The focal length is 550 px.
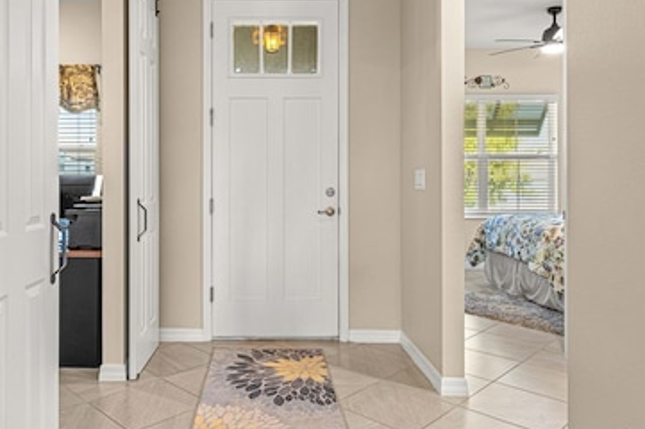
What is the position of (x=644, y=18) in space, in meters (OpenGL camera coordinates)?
(0.75, 0.47, -1.36)

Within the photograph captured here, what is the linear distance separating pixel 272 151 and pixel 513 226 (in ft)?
8.90

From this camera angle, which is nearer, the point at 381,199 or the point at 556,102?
the point at 381,199

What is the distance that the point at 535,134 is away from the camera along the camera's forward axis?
7208 millimetres

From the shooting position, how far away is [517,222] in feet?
17.6

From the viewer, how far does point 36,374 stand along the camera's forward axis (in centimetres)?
173

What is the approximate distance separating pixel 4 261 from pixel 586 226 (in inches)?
64.5

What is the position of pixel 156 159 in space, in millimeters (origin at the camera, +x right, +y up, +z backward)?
(-1082, 356, -3464)

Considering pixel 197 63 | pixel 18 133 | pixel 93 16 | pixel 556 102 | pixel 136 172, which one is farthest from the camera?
pixel 556 102

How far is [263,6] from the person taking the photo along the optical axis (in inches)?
143

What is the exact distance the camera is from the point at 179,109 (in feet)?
11.8

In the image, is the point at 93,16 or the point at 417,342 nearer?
the point at 417,342

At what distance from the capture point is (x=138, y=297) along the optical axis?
306cm

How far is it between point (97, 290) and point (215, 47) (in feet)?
5.72

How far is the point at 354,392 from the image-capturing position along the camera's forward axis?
9.87 feet

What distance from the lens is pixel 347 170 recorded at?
12.3 feet

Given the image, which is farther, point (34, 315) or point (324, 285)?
point (324, 285)

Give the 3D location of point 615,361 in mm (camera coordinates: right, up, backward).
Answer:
(740, -370, -1537)

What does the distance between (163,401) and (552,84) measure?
6.19m

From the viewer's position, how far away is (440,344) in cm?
305

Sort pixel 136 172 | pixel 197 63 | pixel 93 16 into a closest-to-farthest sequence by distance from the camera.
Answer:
pixel 136 172 → pixel 197 63 → pixel 93 16

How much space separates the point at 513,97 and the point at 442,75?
4.55 m

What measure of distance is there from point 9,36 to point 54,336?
102 centimetres
